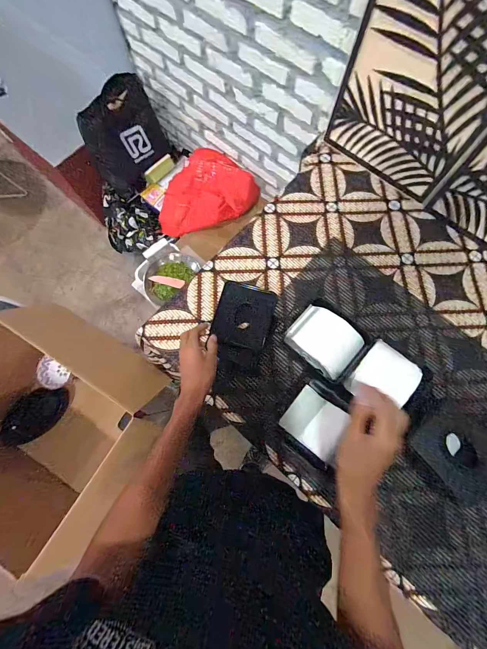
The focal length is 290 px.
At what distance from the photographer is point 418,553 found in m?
0.515

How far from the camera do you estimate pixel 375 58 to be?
558mm

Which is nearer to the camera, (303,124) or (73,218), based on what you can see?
(303,124)

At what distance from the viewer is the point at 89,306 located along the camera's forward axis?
1681 millimetres

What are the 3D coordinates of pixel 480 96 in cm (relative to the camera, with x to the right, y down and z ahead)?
(41.3, -39.8, 49.1)

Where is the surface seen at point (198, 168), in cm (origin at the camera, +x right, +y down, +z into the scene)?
(-19.3, -66.7, 120.8)

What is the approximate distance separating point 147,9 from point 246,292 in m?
1.159

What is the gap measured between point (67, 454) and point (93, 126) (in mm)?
1382

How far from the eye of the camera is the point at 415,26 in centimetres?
48.8

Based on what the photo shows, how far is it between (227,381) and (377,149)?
2.130ft

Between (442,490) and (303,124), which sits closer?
(442,490)

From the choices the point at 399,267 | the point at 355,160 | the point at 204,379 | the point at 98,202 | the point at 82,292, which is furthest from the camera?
the point at 82,292

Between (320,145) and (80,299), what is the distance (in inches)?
59.44

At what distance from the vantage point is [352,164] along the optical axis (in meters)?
0.745

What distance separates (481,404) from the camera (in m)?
0.571

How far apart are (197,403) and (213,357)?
0.083 meters

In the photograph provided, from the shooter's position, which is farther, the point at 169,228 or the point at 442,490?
the point at 169,228

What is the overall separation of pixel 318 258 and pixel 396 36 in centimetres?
42.0

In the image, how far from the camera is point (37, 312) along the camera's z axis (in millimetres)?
906

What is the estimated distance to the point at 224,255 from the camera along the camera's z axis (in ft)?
2.190

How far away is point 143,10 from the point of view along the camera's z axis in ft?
3.287

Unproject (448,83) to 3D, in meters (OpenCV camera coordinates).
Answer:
(0.370, -0.436, 0.507)

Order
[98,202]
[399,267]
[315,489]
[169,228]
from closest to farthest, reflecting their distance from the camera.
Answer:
[315,489], [399,267], [169,228], [98,202]
